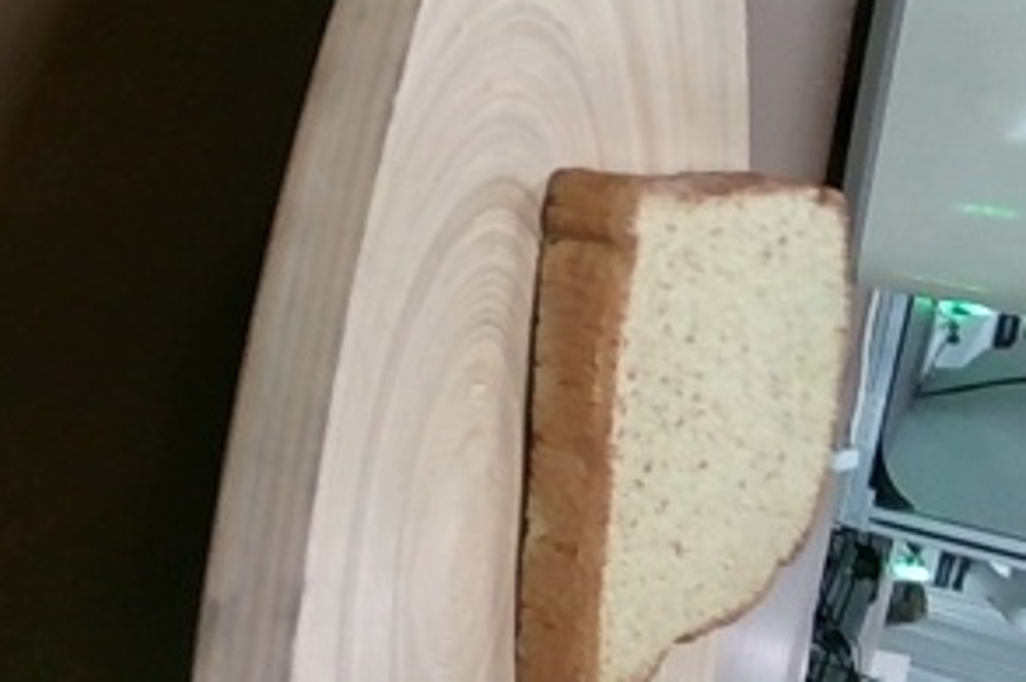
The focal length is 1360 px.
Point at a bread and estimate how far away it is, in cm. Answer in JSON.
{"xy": [688, 354], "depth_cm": 25.0}
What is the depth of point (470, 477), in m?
0.22
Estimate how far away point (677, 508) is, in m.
0.26
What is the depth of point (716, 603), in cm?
28.4
